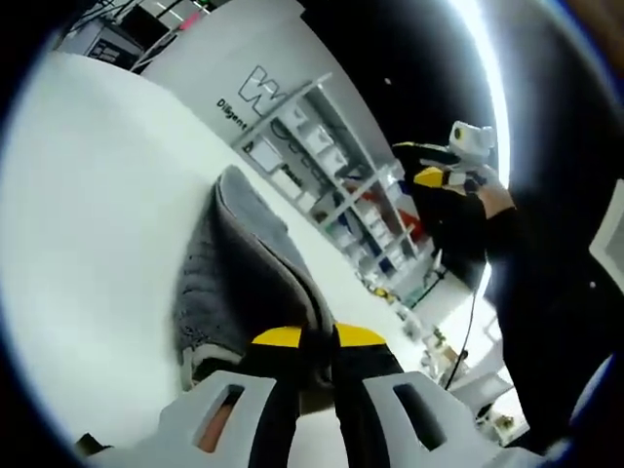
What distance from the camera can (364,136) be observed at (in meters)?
3.178

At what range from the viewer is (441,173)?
268mm

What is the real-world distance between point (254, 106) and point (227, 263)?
289.9 centimetres

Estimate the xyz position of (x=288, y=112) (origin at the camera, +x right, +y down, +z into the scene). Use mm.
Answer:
(-317, -1430, 2122)

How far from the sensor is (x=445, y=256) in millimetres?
5041

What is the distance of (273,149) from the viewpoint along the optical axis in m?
2.395

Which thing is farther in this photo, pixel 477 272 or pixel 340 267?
pixel 477 272

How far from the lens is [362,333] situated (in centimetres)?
9.4

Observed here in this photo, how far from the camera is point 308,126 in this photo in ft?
7.408

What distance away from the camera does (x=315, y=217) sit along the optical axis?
11.916 ft

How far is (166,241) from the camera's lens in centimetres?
12.7

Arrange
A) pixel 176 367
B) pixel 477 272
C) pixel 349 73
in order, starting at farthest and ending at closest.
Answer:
pixel 477 272, pixel 349 73, pixel 176 367

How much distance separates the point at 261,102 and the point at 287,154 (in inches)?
34.46

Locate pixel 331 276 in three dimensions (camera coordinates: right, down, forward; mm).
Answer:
(45, 120, 578)

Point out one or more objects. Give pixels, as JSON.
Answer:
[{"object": "white tabletop", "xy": [88, 194]}]

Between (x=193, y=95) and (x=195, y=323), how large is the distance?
296.3cm

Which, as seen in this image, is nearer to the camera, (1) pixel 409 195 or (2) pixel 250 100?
(2) pixel 250 100

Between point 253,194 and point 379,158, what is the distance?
372.8 centimetres
